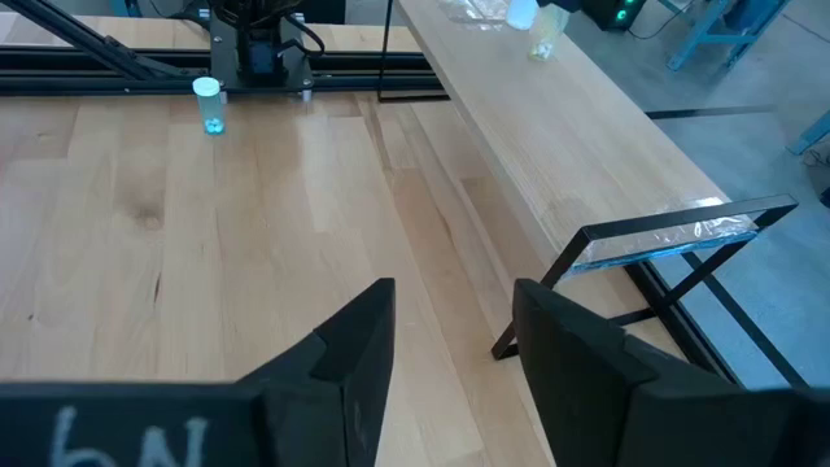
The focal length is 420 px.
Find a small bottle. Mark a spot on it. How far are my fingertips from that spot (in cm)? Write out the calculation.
Where the fingertips would meet: at (455, 300), depth: about 10.9 cm
Small bottle: at (205, 84), depth: about 45.8 cm
Ahead = object depth - fingertip depth = 45.8 - 10.9 = 34.9 cm
Right of the fingertips: about -24.1 cm
Down from the fingertips: about -17.7 cm
Total distance = sqrt(ahead^2 + right^2 + down^2) = sqrt(34.9^2 + (-24.1)^2 + (-17.7)^2) = 46.0 cm
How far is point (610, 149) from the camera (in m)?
0.374
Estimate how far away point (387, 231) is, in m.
0.457
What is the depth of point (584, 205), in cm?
31.8
